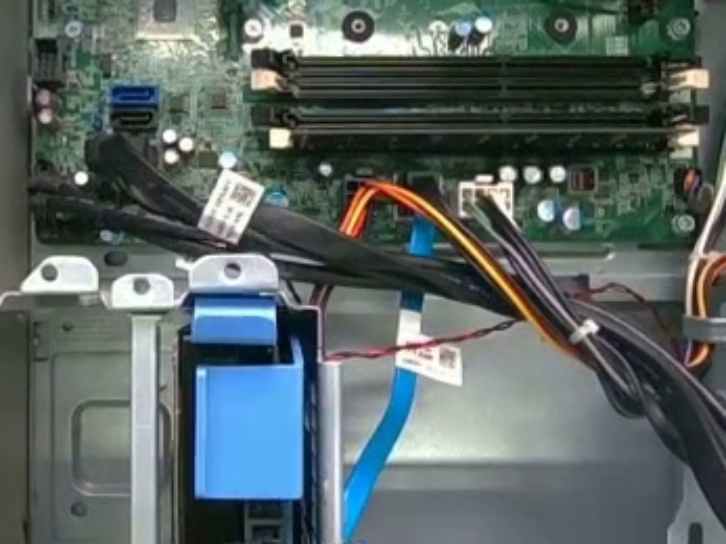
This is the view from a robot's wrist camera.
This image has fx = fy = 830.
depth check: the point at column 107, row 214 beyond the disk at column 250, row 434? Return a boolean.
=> true
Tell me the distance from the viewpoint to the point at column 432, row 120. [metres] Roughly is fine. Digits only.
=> 0.30
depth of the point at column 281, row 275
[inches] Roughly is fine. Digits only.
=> 10
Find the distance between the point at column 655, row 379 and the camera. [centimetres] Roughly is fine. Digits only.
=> 26
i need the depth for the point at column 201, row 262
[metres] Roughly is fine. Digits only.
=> 0.16
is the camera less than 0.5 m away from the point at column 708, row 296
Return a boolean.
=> true
